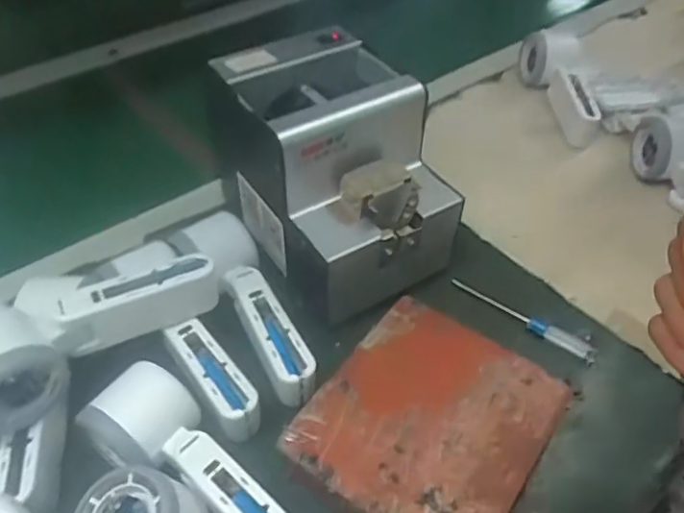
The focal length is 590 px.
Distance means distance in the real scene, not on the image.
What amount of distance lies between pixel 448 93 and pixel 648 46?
331 millimetres

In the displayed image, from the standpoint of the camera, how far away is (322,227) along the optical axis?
0.425 metres

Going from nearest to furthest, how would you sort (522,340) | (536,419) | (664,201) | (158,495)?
(158,495)
(536,419)
(522,340)
(664,201)

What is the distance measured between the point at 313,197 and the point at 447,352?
14.7 centimetres

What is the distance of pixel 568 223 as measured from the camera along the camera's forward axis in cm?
54.0

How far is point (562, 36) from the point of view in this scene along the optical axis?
0.726 m

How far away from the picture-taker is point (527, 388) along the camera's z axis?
0.376 m

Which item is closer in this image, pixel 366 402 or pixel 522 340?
pixel 366 402

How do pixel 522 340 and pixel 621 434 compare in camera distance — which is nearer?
pixel 621 434

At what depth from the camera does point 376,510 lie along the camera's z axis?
0.322 m

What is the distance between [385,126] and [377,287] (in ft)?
0.399

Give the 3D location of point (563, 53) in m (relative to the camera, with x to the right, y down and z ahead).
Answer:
(0.268, -0.246, 0.709)

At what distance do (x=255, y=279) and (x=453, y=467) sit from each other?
19.3cm

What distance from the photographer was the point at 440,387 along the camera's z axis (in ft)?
1.230

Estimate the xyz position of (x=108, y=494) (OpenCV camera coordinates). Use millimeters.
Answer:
(-126, 128, 314)

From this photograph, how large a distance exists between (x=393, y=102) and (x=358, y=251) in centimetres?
11.3

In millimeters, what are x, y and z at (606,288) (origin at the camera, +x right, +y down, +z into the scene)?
(219, 27, 484)

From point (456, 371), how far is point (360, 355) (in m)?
0.064

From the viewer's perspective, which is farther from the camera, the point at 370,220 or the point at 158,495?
the point at 370,220

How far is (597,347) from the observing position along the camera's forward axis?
44.2 cm

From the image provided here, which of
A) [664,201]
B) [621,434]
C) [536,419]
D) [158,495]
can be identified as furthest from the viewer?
[664,201]

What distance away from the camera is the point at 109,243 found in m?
0.500

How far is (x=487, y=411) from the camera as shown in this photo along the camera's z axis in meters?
0.364
